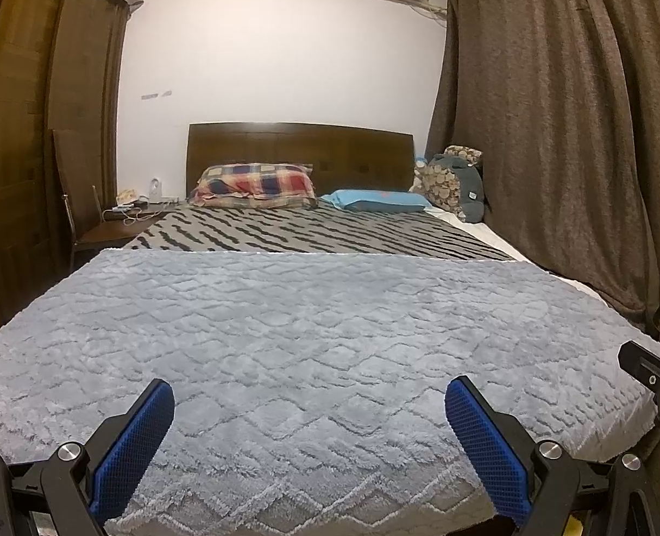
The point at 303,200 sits 67.5 in from the camera.
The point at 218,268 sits 31.0 in from the camera.
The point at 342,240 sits 46.1 in from the camera.
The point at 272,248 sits 41.8 in from the camera.
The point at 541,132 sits 44.7 in from the camera.
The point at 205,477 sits 10.7 in from the camera.
